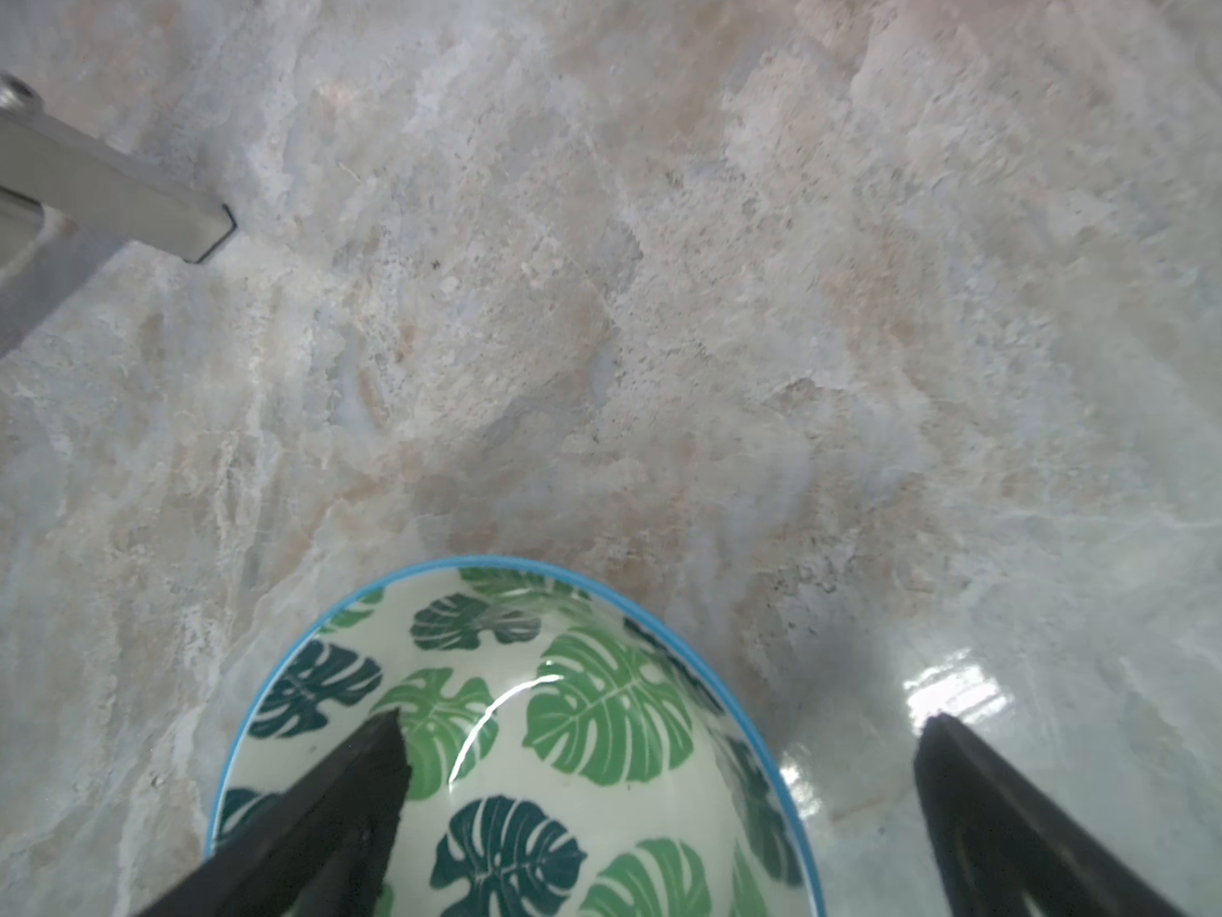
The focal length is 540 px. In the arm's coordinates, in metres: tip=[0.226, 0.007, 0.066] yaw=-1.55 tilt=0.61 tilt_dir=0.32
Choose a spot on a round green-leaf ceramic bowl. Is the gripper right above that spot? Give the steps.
Round green-leaf ceramic bowl: at (600, 794)
Going straight down, the gripper lands at: (696, 653)
Gap right in the picture ≈ -0.025 m
Gap up in the picture ≈ -0.032 m
Picture right, in the arm's axes = (cos(yaw), sin(yaw)) = (cos(-1.55), sin(-1.55)) = (0.021, -1.000)
Picture up, in the arm's axes = (-sin(yaw), cos(yaw)) = (1.000, 0.021)
Move = gap right × picture right + gap up × picture up = -0.025 × (0.021, -1.000) + (-0.032) × (1.000, 0.021) = (-0.033, 0.024) m
Goal = tip + move = (0.226, 0.007) + (-0.033, 0.024) = (0.193, 0.031) m
Distance to move = √((-0.033)² + 0.024²) = 0.041 m
Lined up (within 0.02 m)? 0.041 ≥ 0.02, so no
